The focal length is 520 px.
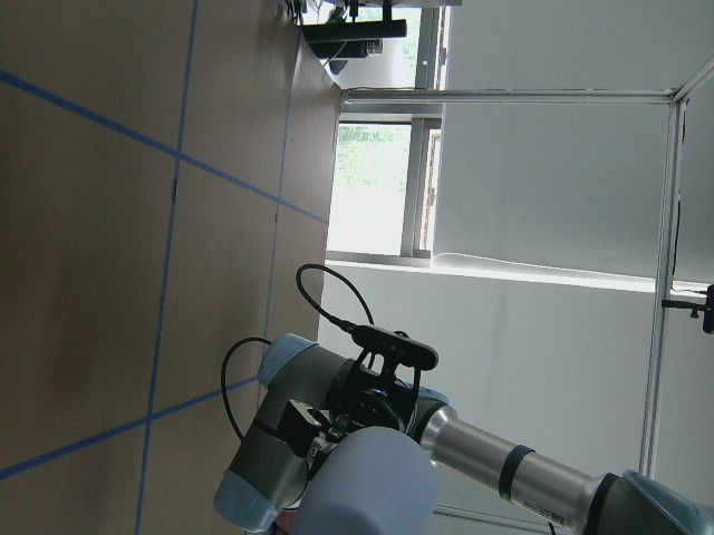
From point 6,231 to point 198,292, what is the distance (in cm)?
37.5

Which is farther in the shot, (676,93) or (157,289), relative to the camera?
(676,93)

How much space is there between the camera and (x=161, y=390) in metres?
0.786

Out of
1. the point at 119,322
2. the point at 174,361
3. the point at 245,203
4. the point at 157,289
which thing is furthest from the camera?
the point at 245,203

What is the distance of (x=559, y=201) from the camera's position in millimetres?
2435

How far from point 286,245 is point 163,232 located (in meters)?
0.481

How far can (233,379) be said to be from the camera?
102.0cm

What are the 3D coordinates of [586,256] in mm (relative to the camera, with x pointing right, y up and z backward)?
(1067, 60, -2409)

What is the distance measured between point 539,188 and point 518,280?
1.461 ft

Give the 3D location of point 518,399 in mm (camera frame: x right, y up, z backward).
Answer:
(777, -626, -2495)

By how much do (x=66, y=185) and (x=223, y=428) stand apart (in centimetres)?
58.8

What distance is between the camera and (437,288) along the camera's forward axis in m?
2.582

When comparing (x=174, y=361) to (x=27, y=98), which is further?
(x=174, y=361)

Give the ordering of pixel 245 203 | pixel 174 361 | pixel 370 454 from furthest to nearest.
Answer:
pixel 245 203 > pixel 174 361 > pixel 370 454

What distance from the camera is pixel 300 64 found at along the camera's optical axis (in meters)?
1.199

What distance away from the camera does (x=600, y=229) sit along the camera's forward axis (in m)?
2.394

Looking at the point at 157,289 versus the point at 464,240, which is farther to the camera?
the point at 464,240

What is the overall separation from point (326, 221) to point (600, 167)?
154.3cm

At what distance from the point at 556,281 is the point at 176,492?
2044 mm

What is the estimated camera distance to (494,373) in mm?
2519

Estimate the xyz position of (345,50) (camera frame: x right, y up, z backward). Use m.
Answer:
(-0.032, 0.594, -1.401)

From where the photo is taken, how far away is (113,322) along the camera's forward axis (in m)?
0.669

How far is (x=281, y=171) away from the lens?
1158 millimetres
